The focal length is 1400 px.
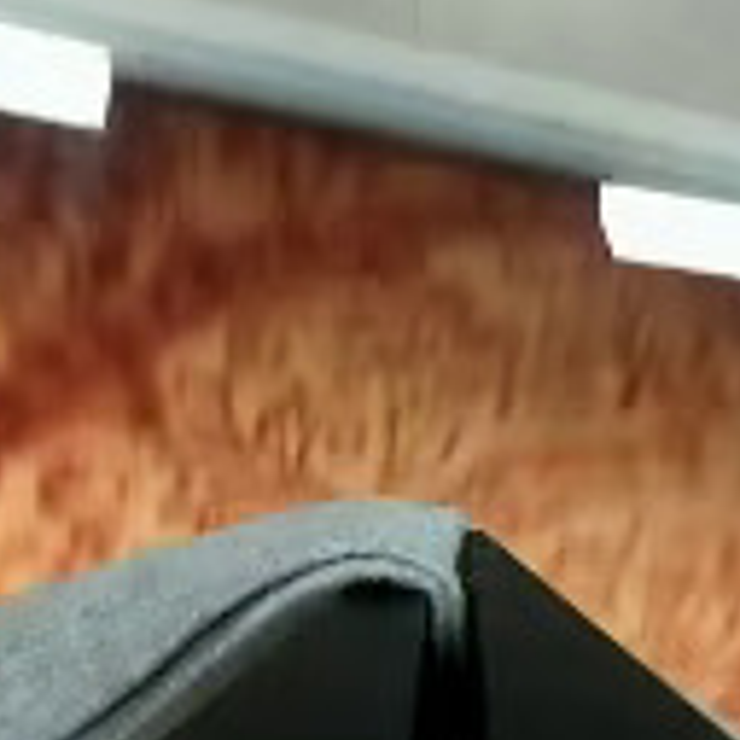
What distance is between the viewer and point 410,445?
1.866 ft

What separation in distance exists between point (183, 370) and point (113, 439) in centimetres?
4.4

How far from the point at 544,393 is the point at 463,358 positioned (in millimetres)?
39

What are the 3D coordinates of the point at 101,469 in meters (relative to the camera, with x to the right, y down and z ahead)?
(-0.099, 0.037, 0.522)

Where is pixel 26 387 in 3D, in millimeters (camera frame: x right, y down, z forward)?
(-129, 6, 532)

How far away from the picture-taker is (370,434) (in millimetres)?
566

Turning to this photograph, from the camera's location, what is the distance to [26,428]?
522 mm

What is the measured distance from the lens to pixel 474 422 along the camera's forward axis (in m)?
0.584

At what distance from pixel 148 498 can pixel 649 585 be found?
20.4 cm

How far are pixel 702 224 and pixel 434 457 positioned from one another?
21.7 cm

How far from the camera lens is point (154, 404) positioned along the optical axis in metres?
0.544

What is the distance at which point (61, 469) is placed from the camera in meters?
0.518

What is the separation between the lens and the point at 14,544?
0.496 m

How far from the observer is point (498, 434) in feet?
1.920

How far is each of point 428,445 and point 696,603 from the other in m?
0.127

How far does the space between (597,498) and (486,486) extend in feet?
0.162

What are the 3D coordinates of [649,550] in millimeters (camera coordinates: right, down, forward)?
(115, 75, 575)

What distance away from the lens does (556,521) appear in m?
0.570
